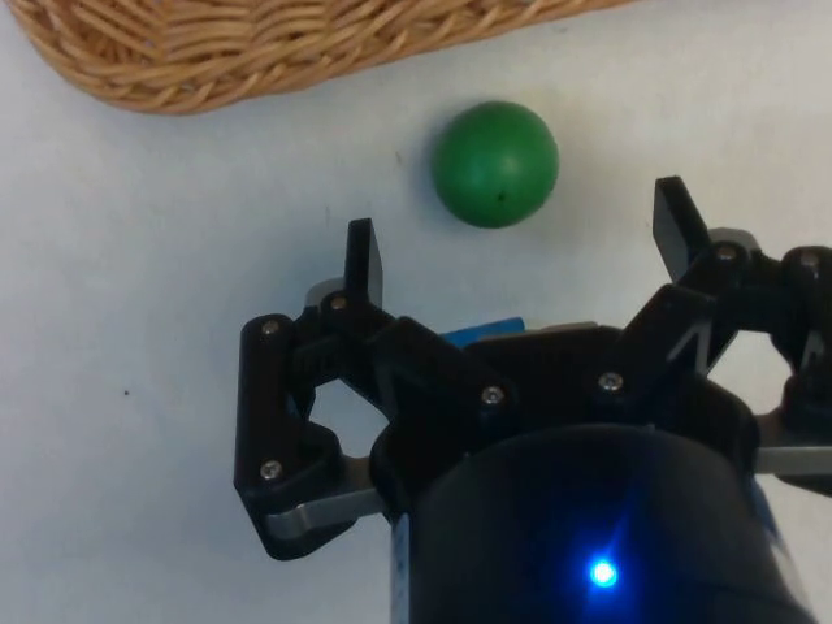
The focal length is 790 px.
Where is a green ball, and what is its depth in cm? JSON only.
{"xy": [495, 163], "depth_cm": 25.6}
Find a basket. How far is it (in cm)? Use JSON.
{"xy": [172, 57], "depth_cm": 22.2}
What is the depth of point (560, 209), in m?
0.31
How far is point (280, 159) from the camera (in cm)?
29.7
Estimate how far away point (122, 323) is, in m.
0.34
